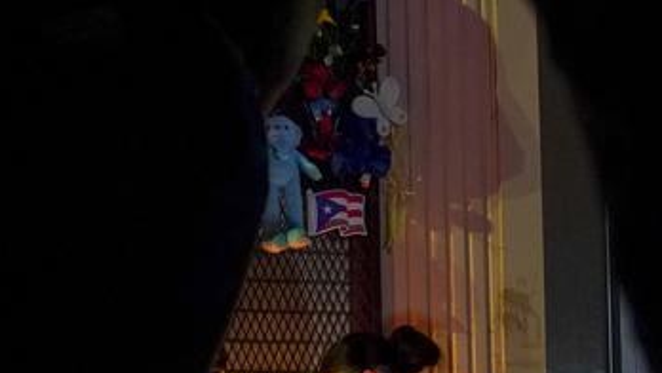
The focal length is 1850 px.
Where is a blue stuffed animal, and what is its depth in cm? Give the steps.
Pixel: (286, 187)
Edges: (278, 254), (288, 117)
Span in the image = sqrt((288 - 278)^2 + (254 - 117)^2) = 137 px
Real span: about 31.2 cm
Depth = focal length * real span / span in the image = 1850 * 31.2 / 137 = 421.3 cm
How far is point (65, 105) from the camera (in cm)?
180.2
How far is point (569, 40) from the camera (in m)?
1.54
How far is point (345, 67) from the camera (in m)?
4.30
